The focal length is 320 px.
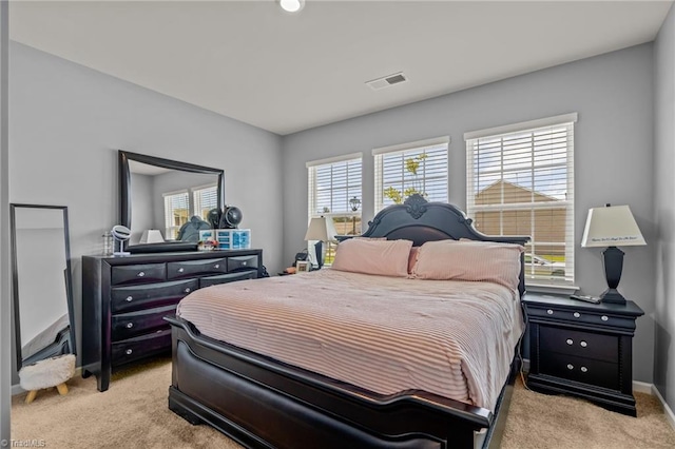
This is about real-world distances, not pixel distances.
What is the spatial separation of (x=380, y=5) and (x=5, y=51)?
2196mm

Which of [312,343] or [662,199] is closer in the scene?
[312,343]

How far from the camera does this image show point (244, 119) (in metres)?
4.33

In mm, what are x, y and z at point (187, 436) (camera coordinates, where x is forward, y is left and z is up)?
(1910, 900, -1272)

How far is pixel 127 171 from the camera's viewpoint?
316 centimetres

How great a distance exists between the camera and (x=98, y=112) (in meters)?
3.01

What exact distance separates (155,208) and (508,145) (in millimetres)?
3741

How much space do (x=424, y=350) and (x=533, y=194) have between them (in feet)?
8.61

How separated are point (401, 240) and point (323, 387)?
210 centimetres

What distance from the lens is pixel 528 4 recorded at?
7.11 ft

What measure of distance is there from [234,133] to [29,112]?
209 centimetres

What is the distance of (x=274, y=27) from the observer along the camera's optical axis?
2.40m

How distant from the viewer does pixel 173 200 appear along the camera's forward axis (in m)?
3.58

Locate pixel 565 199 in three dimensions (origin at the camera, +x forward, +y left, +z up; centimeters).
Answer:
(295, -211, 23)

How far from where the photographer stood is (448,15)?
2.27 m

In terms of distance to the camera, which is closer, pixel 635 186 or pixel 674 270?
pixel 674 270

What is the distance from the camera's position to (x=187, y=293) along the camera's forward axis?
315 centimetres

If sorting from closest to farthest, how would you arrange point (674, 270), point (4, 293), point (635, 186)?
point (4, 293) < point (674, 270) < point (635, 186)

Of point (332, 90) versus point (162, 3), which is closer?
point (162, 3)

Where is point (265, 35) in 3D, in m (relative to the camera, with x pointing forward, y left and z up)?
(2.48, 0.56, 1.47)

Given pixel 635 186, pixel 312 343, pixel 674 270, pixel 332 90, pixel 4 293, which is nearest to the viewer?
pixel 4 293

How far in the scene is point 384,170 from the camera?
161 inches

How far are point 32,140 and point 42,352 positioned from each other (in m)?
1.71
